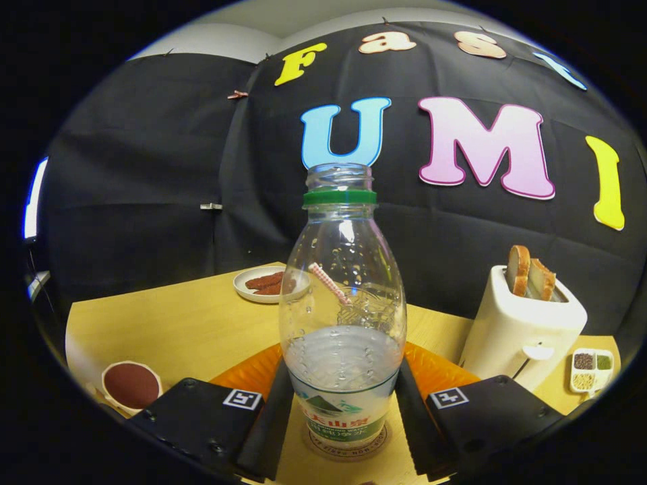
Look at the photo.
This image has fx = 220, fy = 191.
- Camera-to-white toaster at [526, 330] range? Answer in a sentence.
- The photo places the white toaster at [526, 330] at a depth of 4.4 inches.
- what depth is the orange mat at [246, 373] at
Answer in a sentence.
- The depth of the orange mat at [246, 373] is 3.6 inches.
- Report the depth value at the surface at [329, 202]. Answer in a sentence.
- From where the picture was taken, the surface at [329, 202] is about 3.5 inches away.
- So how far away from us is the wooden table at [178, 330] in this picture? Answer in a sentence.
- The camera sees the wooden table at [178, 330] at a depth of 12.8 inches.
